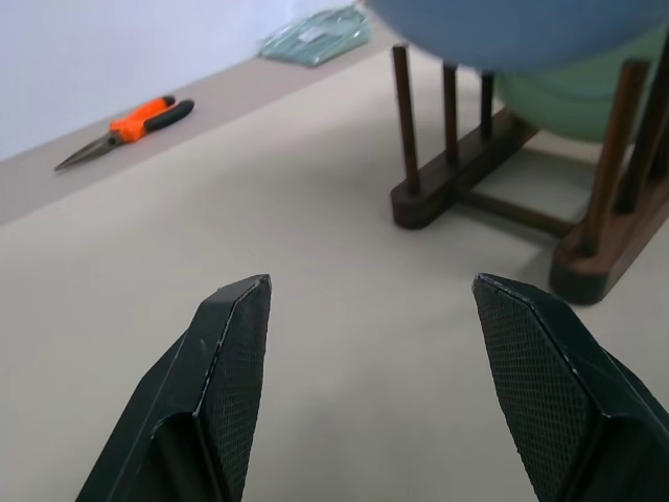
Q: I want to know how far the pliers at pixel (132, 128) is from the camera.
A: Roughly 428 millimeters.
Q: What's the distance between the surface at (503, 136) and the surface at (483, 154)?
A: Roughly 23 millimeters.
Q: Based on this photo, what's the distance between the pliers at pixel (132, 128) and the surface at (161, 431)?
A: Roughly 444 millimeters.
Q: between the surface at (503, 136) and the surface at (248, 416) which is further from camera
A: The surface at (503, 136).
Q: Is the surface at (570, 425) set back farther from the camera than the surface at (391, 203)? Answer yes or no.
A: No.
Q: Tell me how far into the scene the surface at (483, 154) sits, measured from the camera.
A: Roughly 247 millimeters.
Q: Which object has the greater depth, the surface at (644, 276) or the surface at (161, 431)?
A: The surface at (644, 276).
